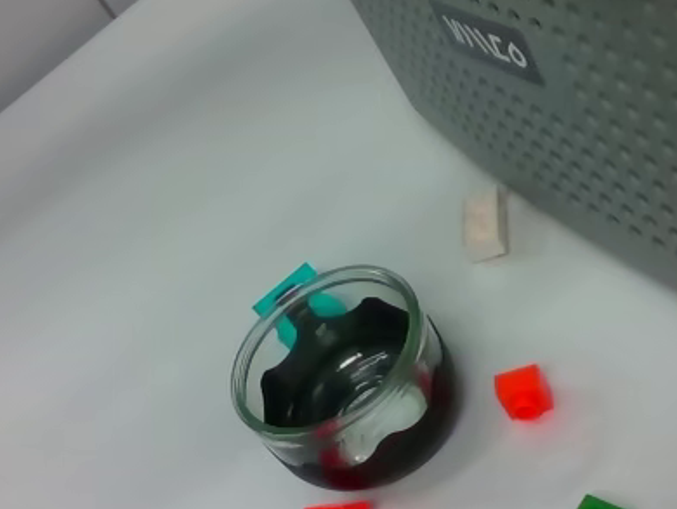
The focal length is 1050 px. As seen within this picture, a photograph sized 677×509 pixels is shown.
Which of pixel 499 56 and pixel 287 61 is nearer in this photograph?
pixel 499 56

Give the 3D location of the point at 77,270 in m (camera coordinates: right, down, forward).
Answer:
(-0.142, 0.009, 0.571)

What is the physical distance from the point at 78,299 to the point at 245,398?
0.662 feet

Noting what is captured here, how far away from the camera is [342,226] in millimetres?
487

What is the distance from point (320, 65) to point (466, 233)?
0.638 feet

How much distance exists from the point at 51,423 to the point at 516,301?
9.13 inches

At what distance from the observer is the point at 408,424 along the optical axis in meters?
0.35

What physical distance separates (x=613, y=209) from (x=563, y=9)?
89 millimetres

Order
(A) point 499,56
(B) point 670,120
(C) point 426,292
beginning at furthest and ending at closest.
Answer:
(C) point 426,292, (A) point 499,56, (B) point 670,120

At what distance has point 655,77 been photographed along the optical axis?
273 mm

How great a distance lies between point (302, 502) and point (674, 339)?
0.480 ft

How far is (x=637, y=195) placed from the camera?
1.085ft

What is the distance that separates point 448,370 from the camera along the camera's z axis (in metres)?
0.37

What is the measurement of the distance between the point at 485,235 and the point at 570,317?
54 millimetres

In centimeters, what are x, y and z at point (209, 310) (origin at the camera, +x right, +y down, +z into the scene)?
(-6.1, 2.6, 49.4)

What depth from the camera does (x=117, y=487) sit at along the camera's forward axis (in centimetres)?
44.5

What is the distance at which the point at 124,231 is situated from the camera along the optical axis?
573mm

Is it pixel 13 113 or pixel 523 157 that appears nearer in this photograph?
pixel 523 157

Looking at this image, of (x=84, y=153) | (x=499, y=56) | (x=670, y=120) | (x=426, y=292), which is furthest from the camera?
(x=84, y=153)

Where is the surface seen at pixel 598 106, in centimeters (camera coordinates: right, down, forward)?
(7.6, -4.3, 31.0)

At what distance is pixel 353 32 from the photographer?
1.948 ft

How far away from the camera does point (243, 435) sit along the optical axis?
0.43 metres

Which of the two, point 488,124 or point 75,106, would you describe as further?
point 75,106
